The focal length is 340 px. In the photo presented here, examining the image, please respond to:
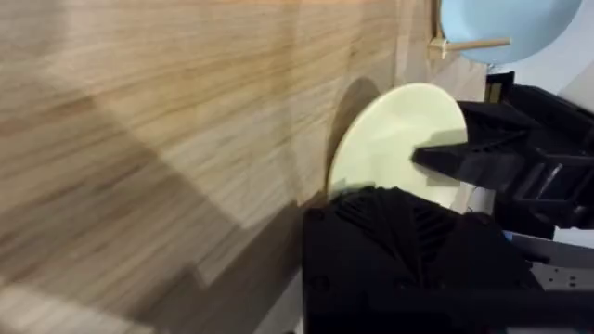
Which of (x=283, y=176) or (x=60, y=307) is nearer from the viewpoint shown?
(x=60, y=307)

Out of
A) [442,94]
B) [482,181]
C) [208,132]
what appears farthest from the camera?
[482,181]

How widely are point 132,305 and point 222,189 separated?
0.145ft

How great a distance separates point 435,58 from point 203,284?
33.1 cm

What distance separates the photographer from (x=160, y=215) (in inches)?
3.88

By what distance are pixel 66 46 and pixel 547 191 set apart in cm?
26.5

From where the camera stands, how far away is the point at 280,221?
6.04 inches

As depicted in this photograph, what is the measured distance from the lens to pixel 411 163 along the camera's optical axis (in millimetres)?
211

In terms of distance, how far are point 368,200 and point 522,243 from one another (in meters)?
2.623

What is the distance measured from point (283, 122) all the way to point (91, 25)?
0.265 feet

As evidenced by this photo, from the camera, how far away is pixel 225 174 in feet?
0.391

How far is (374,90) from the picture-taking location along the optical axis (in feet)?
0.759

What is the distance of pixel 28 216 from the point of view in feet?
0.233

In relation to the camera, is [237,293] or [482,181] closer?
[237,293]

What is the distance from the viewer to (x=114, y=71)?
8.2 centimetres

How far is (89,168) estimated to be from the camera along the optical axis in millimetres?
80

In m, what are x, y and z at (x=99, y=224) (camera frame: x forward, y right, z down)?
(0.084, -0.048, 0.013)

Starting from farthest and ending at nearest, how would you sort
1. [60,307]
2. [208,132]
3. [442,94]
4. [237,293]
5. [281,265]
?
1. [442,94]
2. [281,265]
3. [237,293]
4. [208,132]
5. [60,307]

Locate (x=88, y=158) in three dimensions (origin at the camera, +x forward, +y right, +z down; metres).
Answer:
(0.080, -0.049, -0.003)

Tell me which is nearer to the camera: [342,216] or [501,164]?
[342,216]

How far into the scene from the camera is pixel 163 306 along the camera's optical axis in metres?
0.104

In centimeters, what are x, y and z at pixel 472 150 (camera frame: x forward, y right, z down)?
(21.4, 11.3, -1.3)
